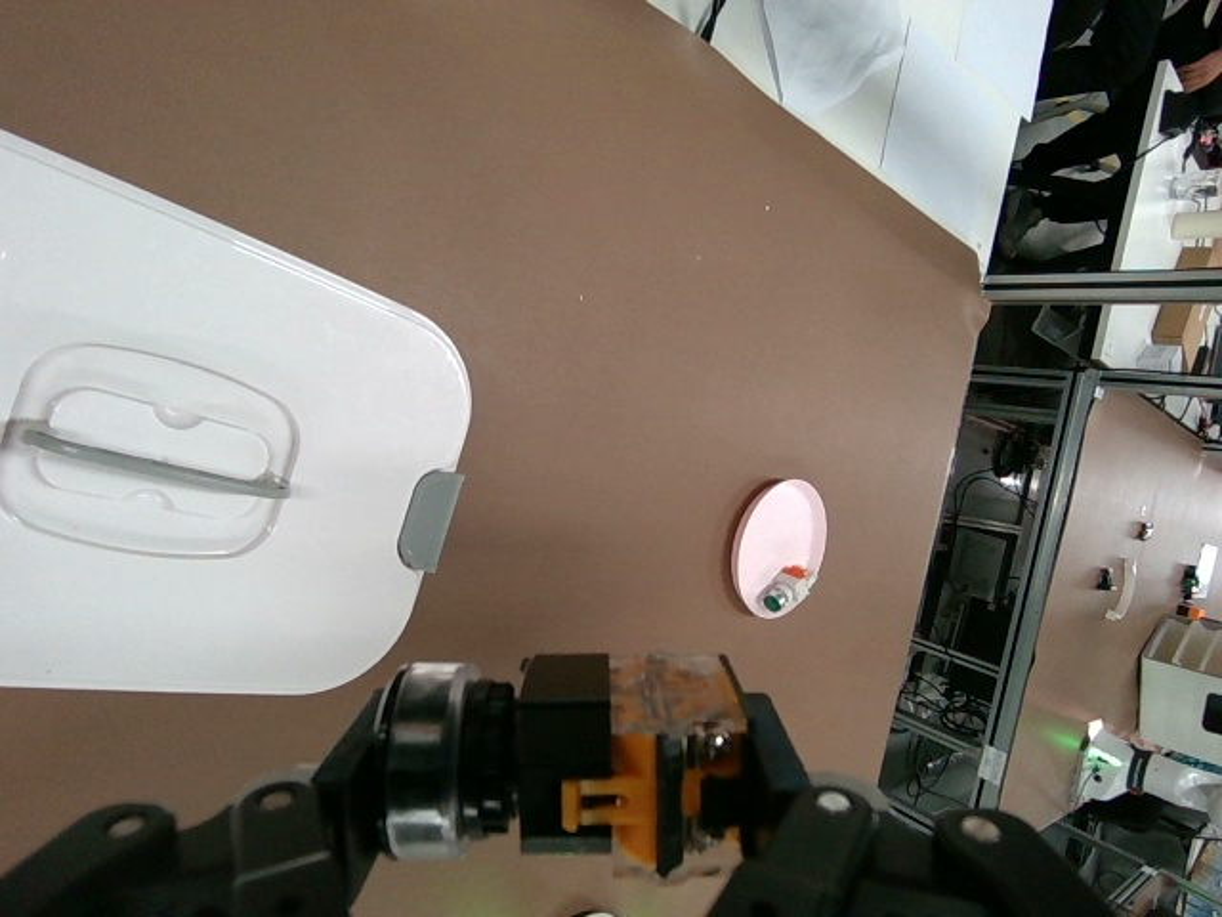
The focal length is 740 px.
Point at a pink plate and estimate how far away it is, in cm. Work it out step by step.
Pixel: (774, 526)
Edge pixels: (747, 609), (809, 484)
Span in pixels = √((809 - 747)² + (609 - 484)²) = 140 px
Actual span ≈ 18.2 cm
Distance = focal length × actual span / span in pixels = 740 × 18.2 / 140 = 96.2 cm
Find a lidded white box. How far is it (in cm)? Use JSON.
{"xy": [193, 251], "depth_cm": 36.0}
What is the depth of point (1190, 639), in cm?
225.2
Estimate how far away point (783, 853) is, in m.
0.095
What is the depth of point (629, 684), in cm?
14.1
